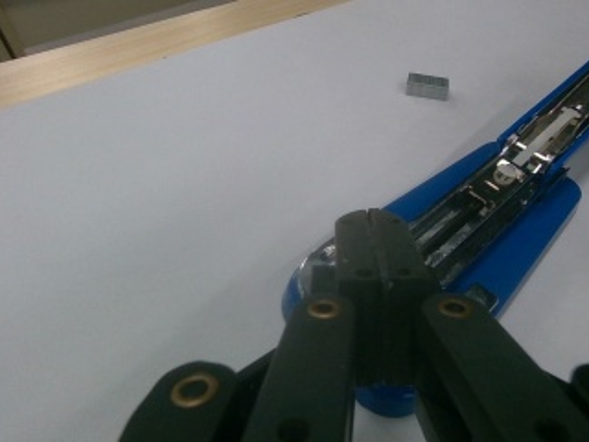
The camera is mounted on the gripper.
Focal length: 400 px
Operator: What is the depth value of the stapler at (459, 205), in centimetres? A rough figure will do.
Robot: 13
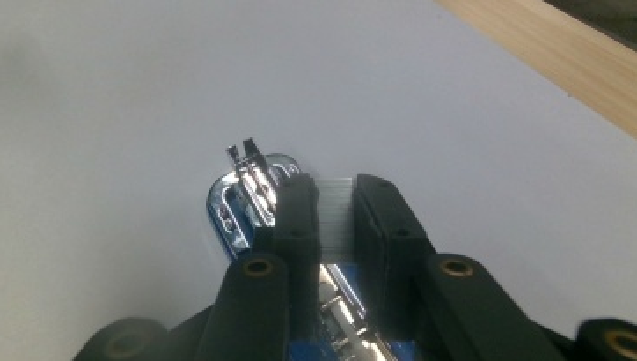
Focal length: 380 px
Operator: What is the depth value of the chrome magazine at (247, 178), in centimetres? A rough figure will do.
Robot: 19
